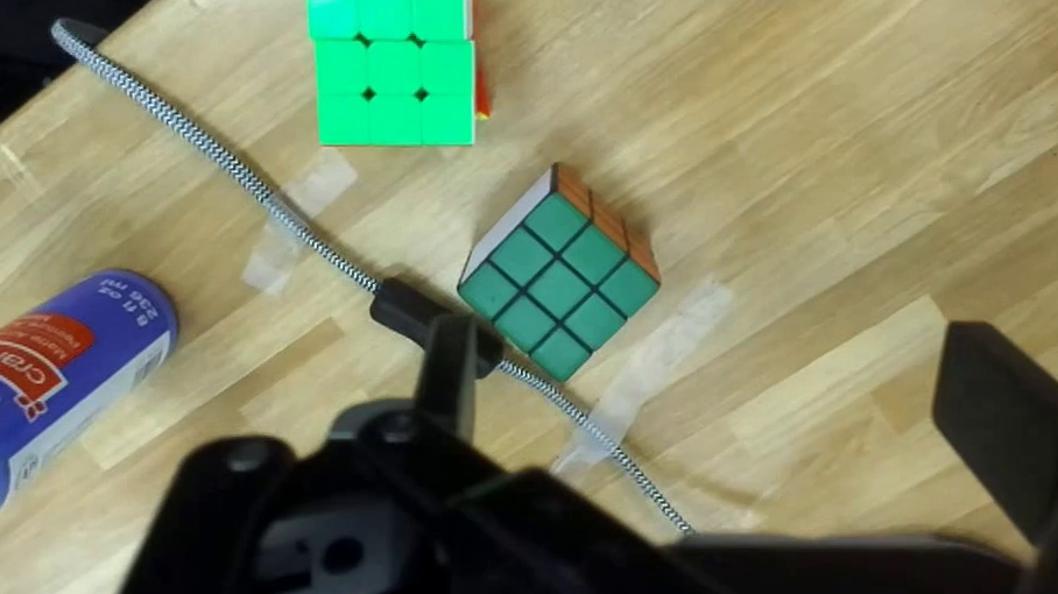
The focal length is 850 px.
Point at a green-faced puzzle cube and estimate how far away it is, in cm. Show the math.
Position in the image: (400, 97)
Opposite edges: (316, 71), (475, 60)
Apparent size = sqrt((475 - 316)^2 + (71 - 60)^2) = 159 px
True size: about 5.5 cm
Distance = focal length * true size / apparent size = 850 * 5.5 / 159 = 29.4 cm
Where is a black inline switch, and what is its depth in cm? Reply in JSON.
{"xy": [406, 312], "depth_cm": 35.7}
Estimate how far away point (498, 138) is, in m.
0.356
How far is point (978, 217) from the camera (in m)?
0.361
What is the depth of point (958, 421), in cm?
15.4
